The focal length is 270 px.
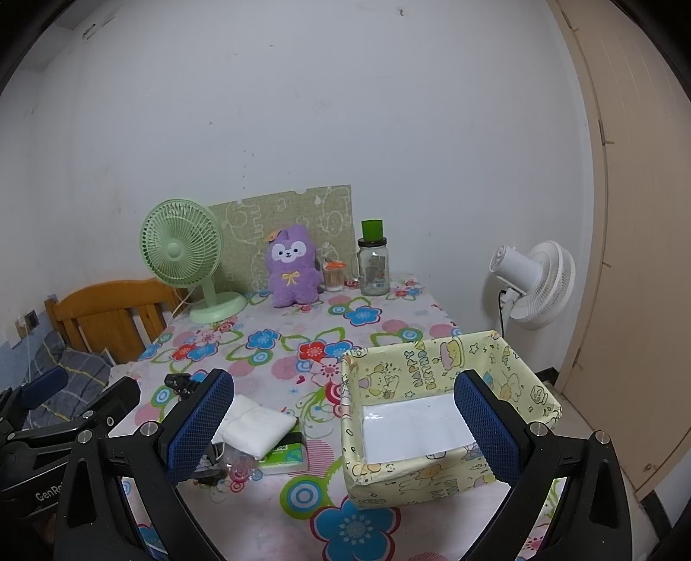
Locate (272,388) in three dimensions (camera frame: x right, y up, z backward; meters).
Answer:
(-0.111, -0.144, -0.387)

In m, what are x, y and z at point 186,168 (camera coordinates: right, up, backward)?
(-0.471, 0.382, -0.630)

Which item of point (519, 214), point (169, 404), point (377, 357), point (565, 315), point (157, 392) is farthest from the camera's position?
point (565, 315)

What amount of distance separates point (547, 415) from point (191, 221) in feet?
2.17

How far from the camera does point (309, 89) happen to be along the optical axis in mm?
582

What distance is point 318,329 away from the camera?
0.55 metres

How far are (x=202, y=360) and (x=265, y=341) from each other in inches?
5.47

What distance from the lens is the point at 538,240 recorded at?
2.583 ft

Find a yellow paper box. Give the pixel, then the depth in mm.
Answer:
[436, 414], 294 mm

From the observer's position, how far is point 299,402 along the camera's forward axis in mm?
356

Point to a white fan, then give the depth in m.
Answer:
[536,281], 0.628 m

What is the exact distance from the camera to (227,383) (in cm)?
10.2

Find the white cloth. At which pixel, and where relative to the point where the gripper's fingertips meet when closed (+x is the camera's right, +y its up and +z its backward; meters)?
(256,424), offset (-0.098, -0.109, -0.134)

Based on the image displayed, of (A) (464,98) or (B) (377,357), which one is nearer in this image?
(B) (377,357)

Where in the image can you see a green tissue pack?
(285, 457)

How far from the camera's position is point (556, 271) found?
0.55 m

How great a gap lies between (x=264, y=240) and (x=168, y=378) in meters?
0.50

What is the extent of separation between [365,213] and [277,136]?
341mm

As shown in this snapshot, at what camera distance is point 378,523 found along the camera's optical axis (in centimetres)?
18.2

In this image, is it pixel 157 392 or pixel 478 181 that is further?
pixel 478 181

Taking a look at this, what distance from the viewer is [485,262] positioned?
0.81m
